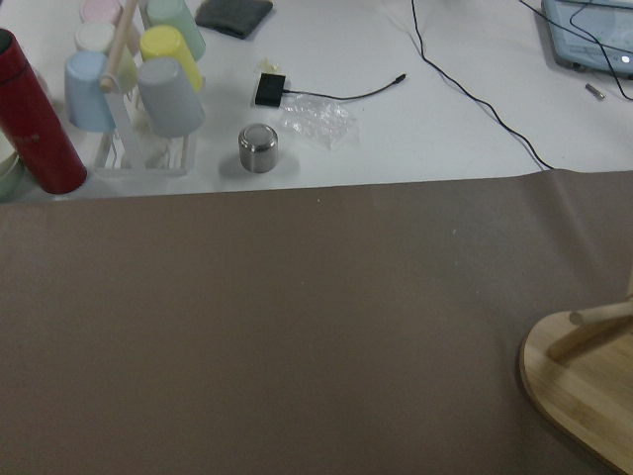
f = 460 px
the depth at pixel x=275, y=53?
A: 31.7 in
B: 61.5 in
A: 31.7 in
pixel x=282, y=31 vs pixel x=303, y=126, which is further away
A: pixel x=282, y=31
B: pixel x=303, y=126
A: pixel x=282, y=31
When you look at this photo, can you tell me which of the two, pixel x=127, y=25 or pixel x=34, y=287, is positioned farther away from the camera that took it?
A: pixel x=34, y=287
B: pixel x=127, y=25
B: pixel x=127, y=25
Please compare pixel x=5, y=352 and pixel x=217, y=36 and say which is nearer to the camera.
A: pixel x=5, y=352
B: pixel x=217, y=36
A: pixel x=5, y=352
